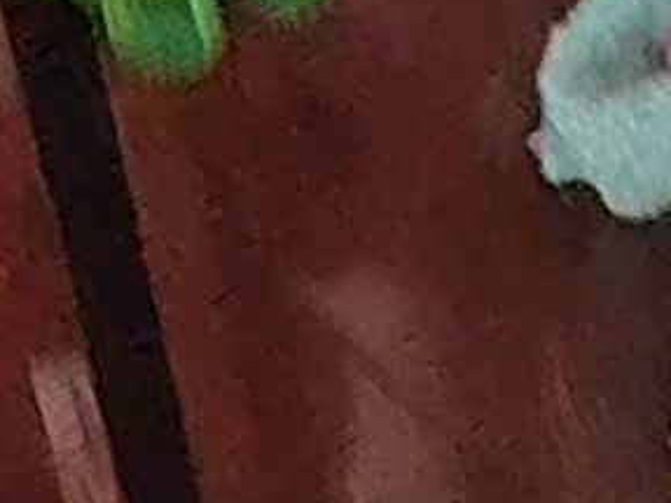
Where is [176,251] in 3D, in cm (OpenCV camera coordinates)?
(-3.3, 0.0, 32.1)

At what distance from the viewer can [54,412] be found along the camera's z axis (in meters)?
0.319

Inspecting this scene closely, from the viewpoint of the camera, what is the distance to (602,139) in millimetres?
319

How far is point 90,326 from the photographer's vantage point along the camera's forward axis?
0.316 meters

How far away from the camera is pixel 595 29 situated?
320mm

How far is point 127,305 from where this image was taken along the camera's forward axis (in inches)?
12.56

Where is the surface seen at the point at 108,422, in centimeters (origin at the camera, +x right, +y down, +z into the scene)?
(-4.7, 3.6, 32.5)

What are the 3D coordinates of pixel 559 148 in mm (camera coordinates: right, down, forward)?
(50, -23, 328)

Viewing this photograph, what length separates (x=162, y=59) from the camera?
11.57 inches

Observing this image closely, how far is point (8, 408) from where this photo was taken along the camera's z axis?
31.5 centimetres

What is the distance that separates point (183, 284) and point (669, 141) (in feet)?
0.358

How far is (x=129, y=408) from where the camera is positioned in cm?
32.7

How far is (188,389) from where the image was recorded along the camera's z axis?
0.333 metres
